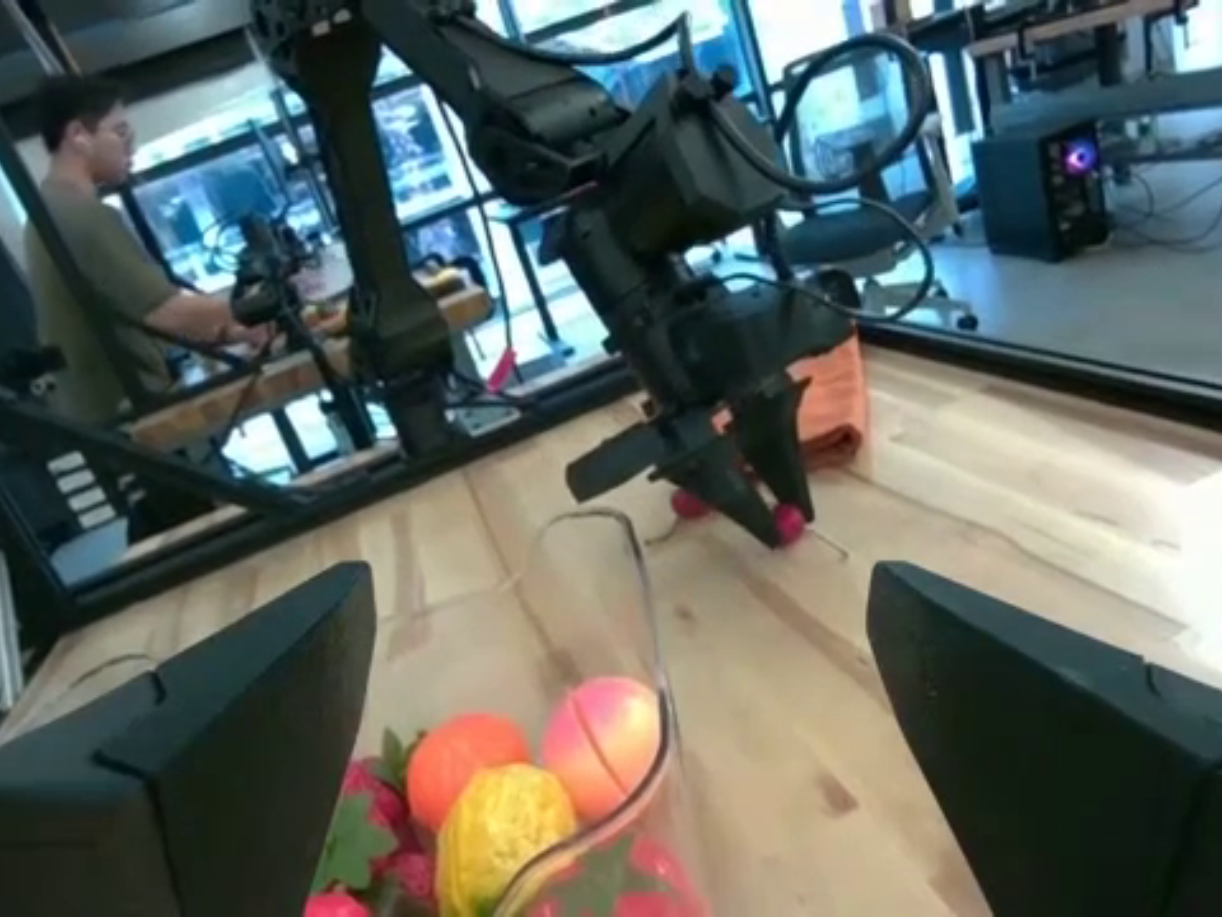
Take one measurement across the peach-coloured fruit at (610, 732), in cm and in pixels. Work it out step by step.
Physical span ≈ 4.7 cm
Opposite edges: (562, 781), (652, 691)
Apparent span = √((652 − 562)² + (781 − 691)²) = 127 px
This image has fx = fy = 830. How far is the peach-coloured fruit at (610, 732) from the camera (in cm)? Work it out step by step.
Distance = focal length × physical span ÷ apparent span = 830 × 4.7 ÷ 127 = 30.7 cm
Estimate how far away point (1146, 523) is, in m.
0.369
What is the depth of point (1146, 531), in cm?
36.6
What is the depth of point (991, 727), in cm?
8.3
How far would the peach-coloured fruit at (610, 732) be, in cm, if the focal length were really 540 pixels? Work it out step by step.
Distance = focal length × physical span ÷ apparent span = 540 × 4.7 ÷ 127 = 20.0 cm
